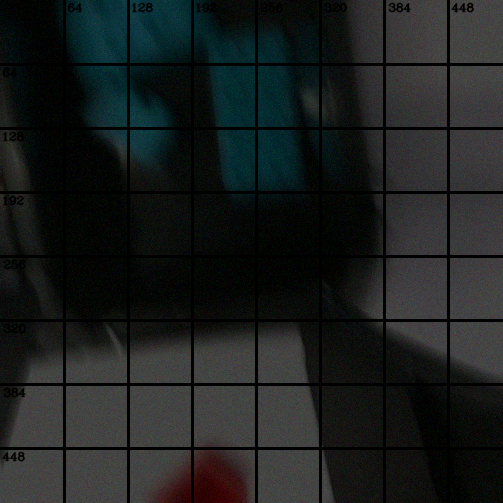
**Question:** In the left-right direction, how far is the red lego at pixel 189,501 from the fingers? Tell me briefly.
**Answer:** From here, 8 mm right.

